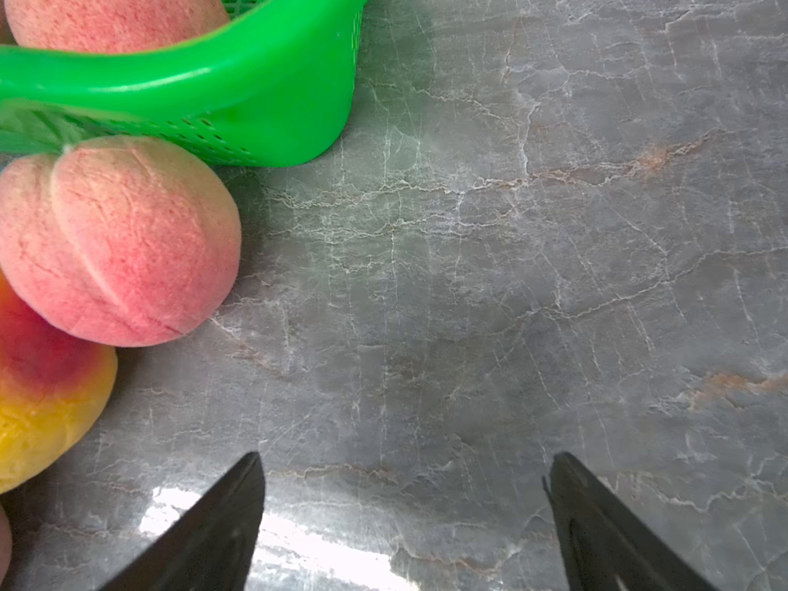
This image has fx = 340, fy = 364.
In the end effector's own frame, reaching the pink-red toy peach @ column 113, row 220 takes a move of 92 mm left, 55 mm up and 41 mm forward.
